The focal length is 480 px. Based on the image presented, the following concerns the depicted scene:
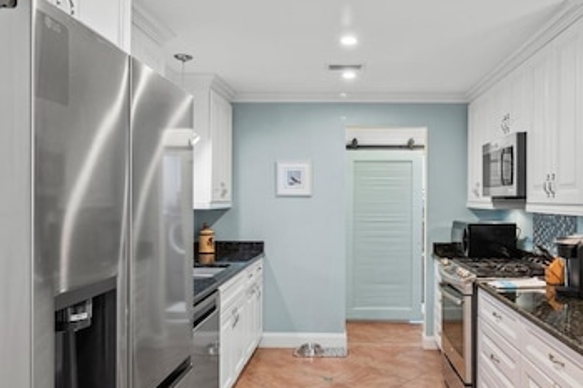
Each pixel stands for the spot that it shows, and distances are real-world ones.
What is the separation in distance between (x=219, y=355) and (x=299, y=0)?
86.3 inches

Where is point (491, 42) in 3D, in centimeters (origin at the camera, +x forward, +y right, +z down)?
(311, 133, -99)

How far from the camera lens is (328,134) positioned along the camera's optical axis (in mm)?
4849

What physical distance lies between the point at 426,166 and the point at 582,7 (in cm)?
247

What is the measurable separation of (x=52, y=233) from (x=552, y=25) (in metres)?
2.83

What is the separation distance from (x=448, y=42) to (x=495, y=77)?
90cm

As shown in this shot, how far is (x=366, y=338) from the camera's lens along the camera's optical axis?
515cm

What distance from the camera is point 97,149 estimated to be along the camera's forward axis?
112 centimetres

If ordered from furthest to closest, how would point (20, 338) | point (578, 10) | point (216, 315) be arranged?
point (216, 315), point (578, 10), point (20, 338)

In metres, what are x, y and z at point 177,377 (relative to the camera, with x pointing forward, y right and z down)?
(1.58, -0.36, 0.60)

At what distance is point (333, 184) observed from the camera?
484 cm

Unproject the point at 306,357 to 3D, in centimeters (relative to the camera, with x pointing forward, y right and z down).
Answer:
(452, 15, 155)

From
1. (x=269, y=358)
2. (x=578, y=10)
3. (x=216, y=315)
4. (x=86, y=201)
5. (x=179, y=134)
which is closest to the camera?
(x=86, y=201)

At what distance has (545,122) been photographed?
9.43 feet

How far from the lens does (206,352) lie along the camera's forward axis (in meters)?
2.81

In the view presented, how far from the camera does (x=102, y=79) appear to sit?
115 cm

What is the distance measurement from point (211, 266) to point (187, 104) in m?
2.57

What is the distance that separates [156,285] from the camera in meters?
1.39

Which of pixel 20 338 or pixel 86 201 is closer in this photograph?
pixel 20 338

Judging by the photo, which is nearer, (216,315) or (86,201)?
(86,201)

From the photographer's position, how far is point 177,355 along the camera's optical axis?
1.54 meters

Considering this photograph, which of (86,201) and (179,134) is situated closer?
(86,201)

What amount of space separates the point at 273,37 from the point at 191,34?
20.1 inches
